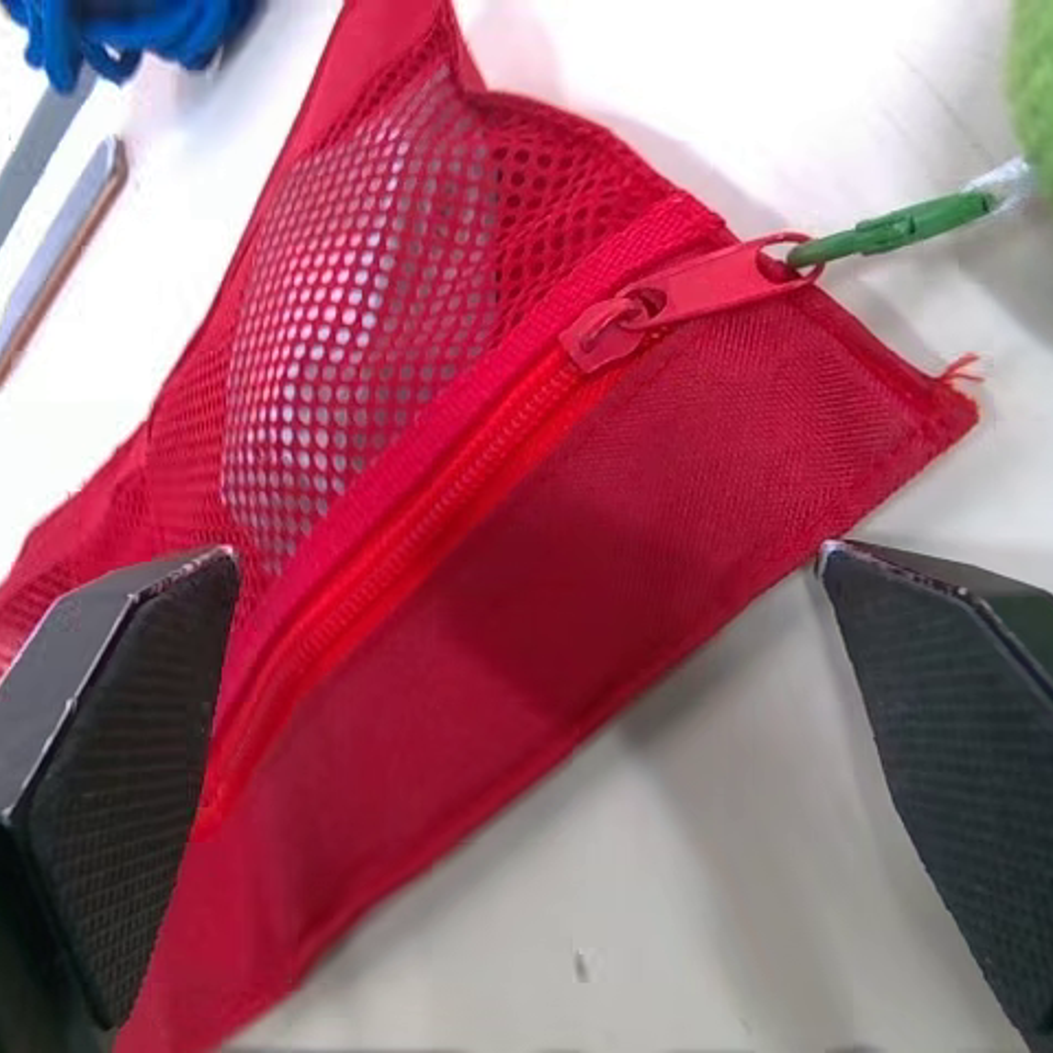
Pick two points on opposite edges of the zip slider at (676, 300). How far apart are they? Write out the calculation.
Physical size ≈ 2.7 cm
Endpoints: (565, 345), (775, 261)
Apparent size = √((775 − 565)² + (345 − 261)²) = 226 px
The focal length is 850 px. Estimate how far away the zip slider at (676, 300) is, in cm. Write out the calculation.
Distance from the camera = focal length × physical size ÷ apparent size = 850 × 2.7 ÷ 226 = 10.2 cm
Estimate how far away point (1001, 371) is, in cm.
9.4
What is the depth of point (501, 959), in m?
0.11
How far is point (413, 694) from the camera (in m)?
0.12
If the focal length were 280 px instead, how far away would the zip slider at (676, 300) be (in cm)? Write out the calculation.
Distance from the camera = focal length × physical size ÷ apparent size = 280 × 2.7 ÷ 226 = 3.3 cm
